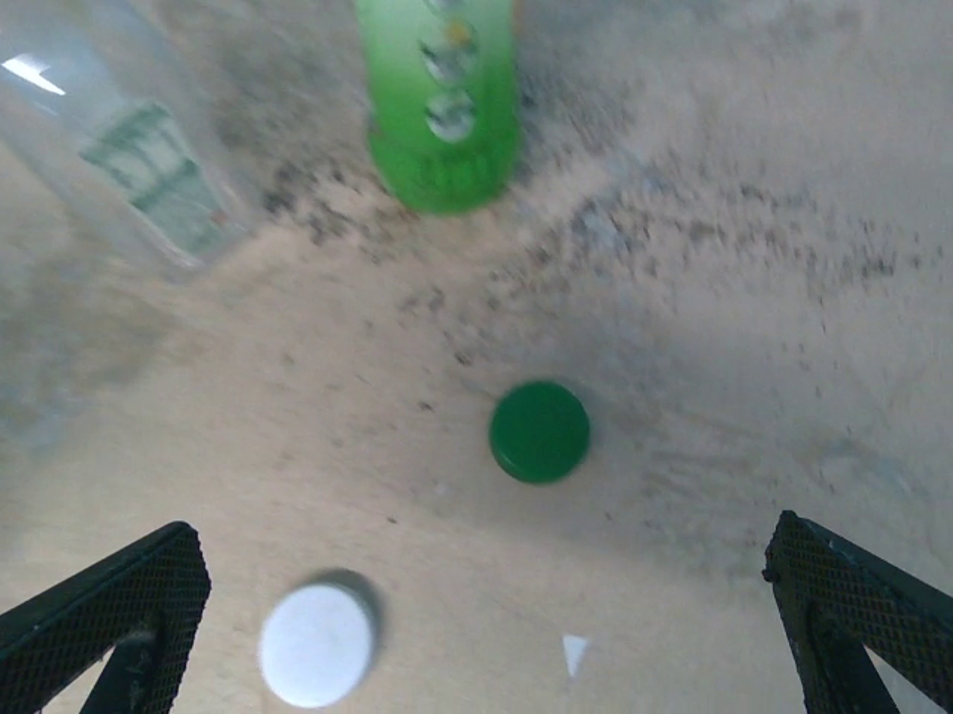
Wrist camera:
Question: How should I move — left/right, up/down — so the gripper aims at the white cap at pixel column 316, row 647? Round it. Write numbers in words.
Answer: left by two inches; down by four inches

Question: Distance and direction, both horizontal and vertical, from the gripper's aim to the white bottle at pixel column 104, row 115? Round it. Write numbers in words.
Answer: left by five inches; up by two inches

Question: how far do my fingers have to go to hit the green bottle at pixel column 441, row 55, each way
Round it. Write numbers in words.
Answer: left by one inch; up by three inches; forward by five inches

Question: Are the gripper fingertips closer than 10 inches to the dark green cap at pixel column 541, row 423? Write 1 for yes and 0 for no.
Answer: 1

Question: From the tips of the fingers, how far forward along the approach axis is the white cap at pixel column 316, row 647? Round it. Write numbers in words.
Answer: two inches

